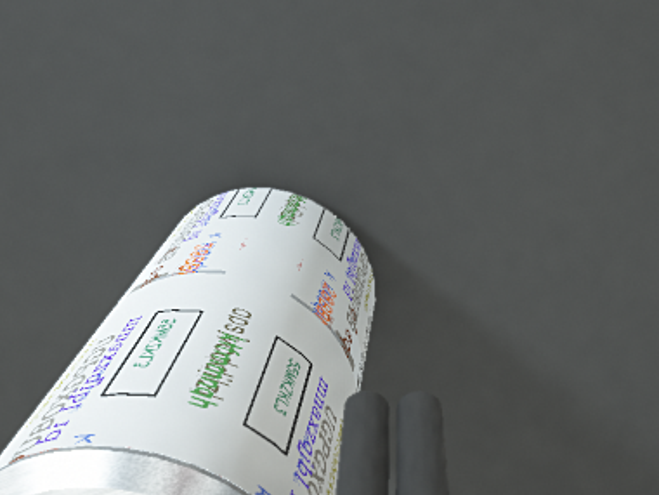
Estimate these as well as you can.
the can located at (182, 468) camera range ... 11.8 cm
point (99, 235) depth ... 23.9 cm
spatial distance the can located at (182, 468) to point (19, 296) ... 15.8 cm
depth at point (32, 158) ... 23.1 cm
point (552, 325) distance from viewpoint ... 23.1 cm
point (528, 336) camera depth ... 23.3 cm
